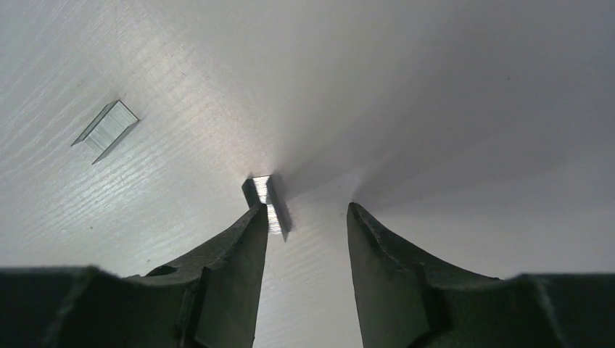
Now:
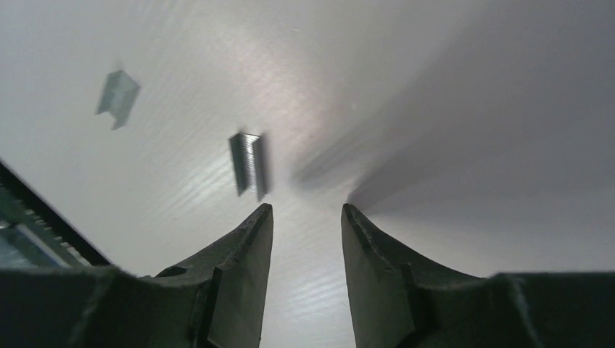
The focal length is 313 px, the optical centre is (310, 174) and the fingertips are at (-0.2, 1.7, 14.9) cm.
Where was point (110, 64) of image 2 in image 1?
[103, 94]
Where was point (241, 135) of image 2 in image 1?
[251, 180]
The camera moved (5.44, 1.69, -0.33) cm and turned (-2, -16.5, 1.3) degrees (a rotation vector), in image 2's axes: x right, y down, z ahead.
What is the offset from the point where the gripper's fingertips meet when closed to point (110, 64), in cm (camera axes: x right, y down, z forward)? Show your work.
Same point in image 1: (103, 94)
Lens distortion: small
Corrected for the turn = (103, 94) rotated by (2, 16.5, -1.3) degrees = (212, 97)
Parallax in x = 212 - 110 = 102 px
Pixels from centre = 212 - 310 = -98 px
Depth = (focal length · move right - pixels from centre · move ahead) / parallax = (313 · 5.44 - (-98) · (-0.33)) / 102 = (1702.72 - 32.34) / 102 = 1670.38 / 102 = 16.4 cm
Right of the camera = (x - centre x) · depth / focal length = (110 - 310) · 16.4 / 313 = -10.5 cm
Down from the camera = (y - centre y) · depth / focal length = (64 - 174) · 16.4 / 313 = -5.8 cm
From the fingertips = (right, down, depth) - fingertips = (-10.5, -5.8, 16.4) - (-0.2, 1.7, 14.9) = (-10.3, -7.5, 1.5) cm
Between the fingers? no
